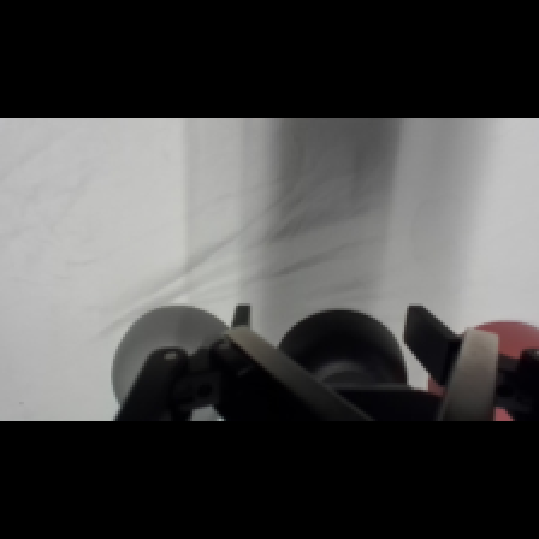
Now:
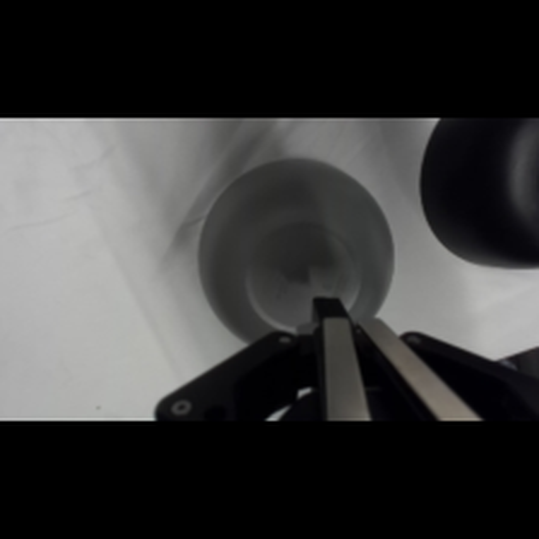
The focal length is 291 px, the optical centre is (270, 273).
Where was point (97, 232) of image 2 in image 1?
[66, 301]
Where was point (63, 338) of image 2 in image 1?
[17, 352]
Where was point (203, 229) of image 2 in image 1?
[131, 326]
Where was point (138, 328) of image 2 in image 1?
[68, 365]
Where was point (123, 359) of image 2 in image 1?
[50, 380]
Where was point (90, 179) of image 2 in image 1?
[74, 271]
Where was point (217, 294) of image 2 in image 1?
[116, 378]
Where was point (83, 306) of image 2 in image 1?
[38, 339]
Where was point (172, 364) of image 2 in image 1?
[80, 396]
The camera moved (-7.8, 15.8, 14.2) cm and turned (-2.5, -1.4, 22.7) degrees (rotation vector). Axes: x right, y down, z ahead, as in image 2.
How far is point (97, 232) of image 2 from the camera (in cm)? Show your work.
In image 1: (66, 301)
Lens distortion: small
Corrected for the turn = (66, 301) rotated by (2.5, 1.4, -22.7) degrees = (101, 361)
Disparity in y = 361 − 232 = 129 px
Pixels from centre = 361 − 273 = 88 px
Depth = (focal length × move down − pixels from centre × move ahead) ÷ disparity = (291 × 15.8 − 88 × 14.2) ÷ 129 = (4597.8 − 1249.6) ÷ 129 = 3348.2 ÷ 129 = 26.0 cm
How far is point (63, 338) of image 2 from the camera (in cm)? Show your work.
In image 1: (17, 352)
Lens distortion: small
Corrected for the turn = (17, 352) rotated by (2.5, 1.4, -22.7) degrees = (79, 424)
Disparity in y = 424 − 338 = 86 px
Pixels from centre = 424 − 273 = 151 px
Depth = (focal length × move down − pixels from centre × move ahead) ÷ disparity = (291 × 15.8 − 151 × 14.2) ÷ 86 = (4597.8 − 2144.2) ÷ 86 = 2453.6 ÷ 86 = 28.5 cm
